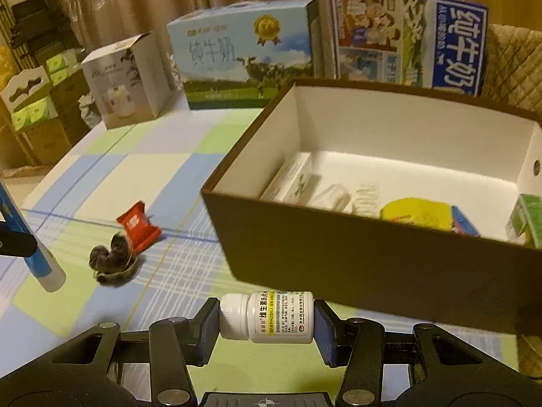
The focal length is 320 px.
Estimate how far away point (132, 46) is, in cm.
50.7
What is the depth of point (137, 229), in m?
0.372
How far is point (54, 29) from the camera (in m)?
1.319
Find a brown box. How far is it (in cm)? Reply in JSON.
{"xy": [468, 153], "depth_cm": 35.4}
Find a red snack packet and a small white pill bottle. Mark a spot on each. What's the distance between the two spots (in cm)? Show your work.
Red snack packet: at (141, 231), depth ~ 37.1 cm
Small white pill bottle: at (262, 317), depth ~ 13.0 cm
Difference in the image plane ~ 15.8 cm
Depth difference = 37.1 - 13.0 = 24.1 cm
Straight-line distance = sqrt(difference in the image plane**2 + depth difference**2) = sqrt(15.8**2 + 24.1**2) = 28.8 cm
